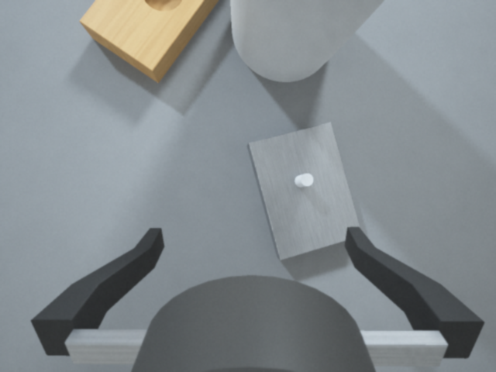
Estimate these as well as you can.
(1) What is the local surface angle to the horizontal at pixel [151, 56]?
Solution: About 0 deg.
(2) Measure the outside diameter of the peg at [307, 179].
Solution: About 9 mm.
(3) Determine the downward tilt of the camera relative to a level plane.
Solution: About 84 deg.
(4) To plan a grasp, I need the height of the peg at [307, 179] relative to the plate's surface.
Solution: About 15 mm.
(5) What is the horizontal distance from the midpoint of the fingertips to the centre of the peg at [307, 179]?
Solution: About 53 mm.
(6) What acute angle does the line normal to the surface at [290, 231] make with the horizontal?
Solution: About 90 deg.
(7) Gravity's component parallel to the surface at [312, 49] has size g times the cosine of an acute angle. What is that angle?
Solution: About 3 deg.
